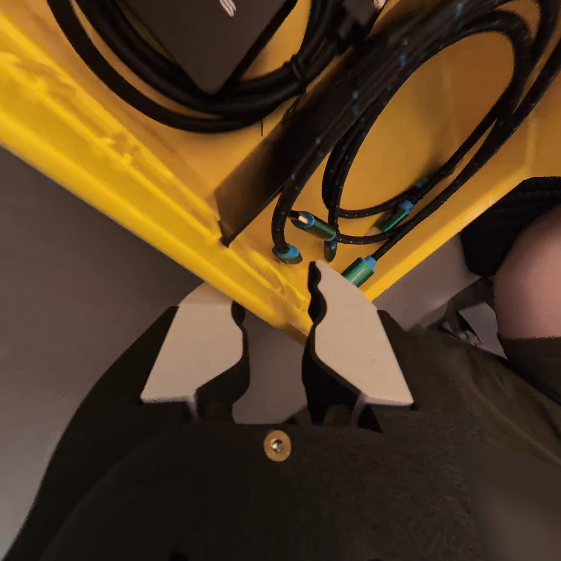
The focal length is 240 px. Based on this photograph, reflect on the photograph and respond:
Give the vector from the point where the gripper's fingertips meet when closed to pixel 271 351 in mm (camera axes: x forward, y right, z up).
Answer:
(142, -10, -95)

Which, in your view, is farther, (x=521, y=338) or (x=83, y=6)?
(x=521, y=338)

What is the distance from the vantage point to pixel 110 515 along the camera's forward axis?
4.0 cm

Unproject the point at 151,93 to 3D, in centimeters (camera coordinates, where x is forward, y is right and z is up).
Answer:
(12.5, -6.9, 9.9)

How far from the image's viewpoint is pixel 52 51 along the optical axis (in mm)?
84

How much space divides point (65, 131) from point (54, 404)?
268 millimetres

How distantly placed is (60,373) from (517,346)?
1.704 feet

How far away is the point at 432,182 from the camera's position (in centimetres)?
19.5

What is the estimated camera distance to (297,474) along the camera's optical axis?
0.149 ft

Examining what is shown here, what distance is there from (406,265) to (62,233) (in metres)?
0.25

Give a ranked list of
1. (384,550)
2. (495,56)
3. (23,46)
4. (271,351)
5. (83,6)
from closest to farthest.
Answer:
(384,550), (23,46), (83,6), (495,56), (271,351)

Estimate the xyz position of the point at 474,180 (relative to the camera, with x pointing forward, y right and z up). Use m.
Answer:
(0.198, 0.163, 0.084)

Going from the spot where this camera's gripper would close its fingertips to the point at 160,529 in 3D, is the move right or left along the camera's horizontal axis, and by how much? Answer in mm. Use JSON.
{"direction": "left", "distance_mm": 18}

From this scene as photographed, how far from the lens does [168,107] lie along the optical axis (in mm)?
129

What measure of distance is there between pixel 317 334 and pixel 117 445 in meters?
0.06

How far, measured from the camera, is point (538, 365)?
0.30 meters

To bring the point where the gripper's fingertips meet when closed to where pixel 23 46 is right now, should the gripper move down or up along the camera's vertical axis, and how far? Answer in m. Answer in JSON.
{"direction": "up", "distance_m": 0.061}

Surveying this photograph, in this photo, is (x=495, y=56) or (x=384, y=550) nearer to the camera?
(x=384, y=550)

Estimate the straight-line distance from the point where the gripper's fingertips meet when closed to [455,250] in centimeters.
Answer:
27.2

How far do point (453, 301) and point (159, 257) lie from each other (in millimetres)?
2133

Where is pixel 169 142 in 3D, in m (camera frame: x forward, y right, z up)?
(0.138, -0.065, 0.081)

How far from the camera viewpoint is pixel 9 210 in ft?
0.43

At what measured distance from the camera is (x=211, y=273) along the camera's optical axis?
0.08 meters

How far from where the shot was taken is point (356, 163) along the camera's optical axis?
187mm

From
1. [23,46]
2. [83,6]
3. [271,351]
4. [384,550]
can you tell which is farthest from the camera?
[271,351]

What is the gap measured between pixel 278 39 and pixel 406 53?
0.329 feet
